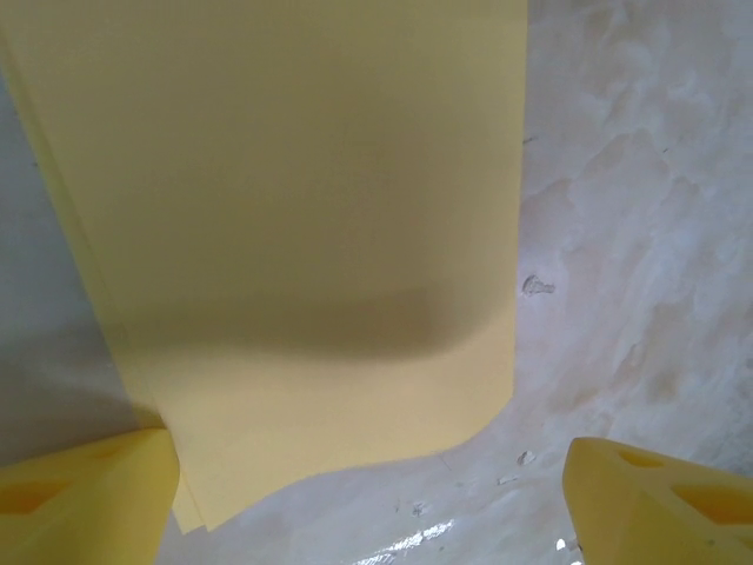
[request] Within 3 centimetres, is the end effector aimed at the yellow sheet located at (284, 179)?
[reply] nope
[request] How far does the hand need to go straight ahead to be even with the yellow sheet, in cm?
[reply] approximately 1.7 centimetres
